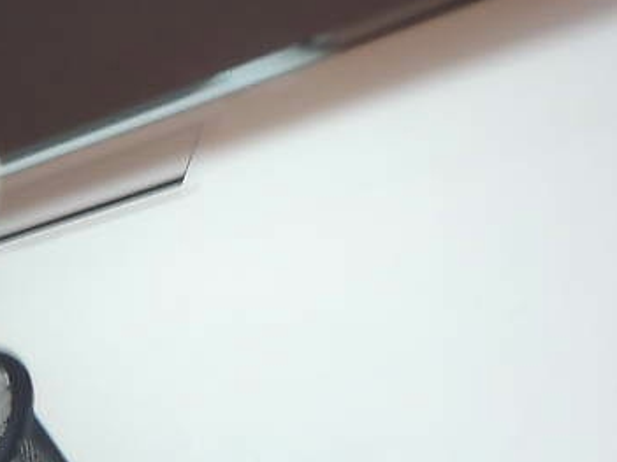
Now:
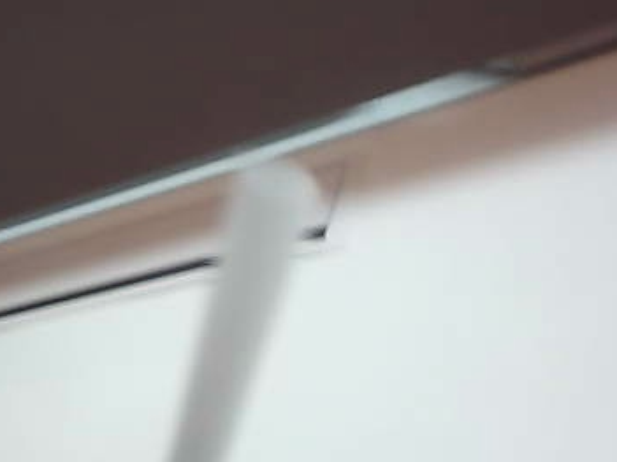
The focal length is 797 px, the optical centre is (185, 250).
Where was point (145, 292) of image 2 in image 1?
[32, 241]
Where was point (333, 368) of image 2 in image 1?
[183, 279]
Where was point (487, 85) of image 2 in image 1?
[316, 56]
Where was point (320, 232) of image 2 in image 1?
[179, 181]
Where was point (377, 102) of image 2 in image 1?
[228, 73]
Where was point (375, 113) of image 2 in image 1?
[227, 83]
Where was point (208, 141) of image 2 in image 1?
[84, 111]
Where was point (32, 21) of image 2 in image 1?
out of view
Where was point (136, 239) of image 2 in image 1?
[23, 200]
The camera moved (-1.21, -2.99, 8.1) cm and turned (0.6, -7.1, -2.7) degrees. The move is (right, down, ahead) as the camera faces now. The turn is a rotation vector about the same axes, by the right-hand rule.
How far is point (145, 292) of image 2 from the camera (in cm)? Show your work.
In image 1: (32, 241)
Lens distortion: small
Corrected for the turn = (32, 241) rotated by (-0.6, 7.1, 2.7) degrees = (133, 245)
Parallax in y = 245 - 292 = -47 px
Pixels from centre = 245 - 250 = -5 px
Depth = (focal length * move down - pixels from centre * move ahead) / parallax = (797 * (-2.99) - (-5) * 8.1) / (-47) = (-2383.03 - (-40.5)) / (-47) = -2342.53 / (-47) = 49.8 cm
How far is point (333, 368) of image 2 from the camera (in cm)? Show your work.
In image 1: (183, 279)
Lens distortion: small
Corrected for the turn = (183, 279) rotated by (-0.6, 7.1, 2.7) degrees = (281, 290)
Parallax in y = 290 - 368 = -78 px
Pixels from centre = 290 - 250 = 40 px
Depth = (focal length * move down - pixels from centre * move ahead) / parallax = (797 * (-2.99) - 40 * 8.1) / (-78) = (-2383.03 - 324) / (-78) = -2707.03 / (-78) = 34.7 cm
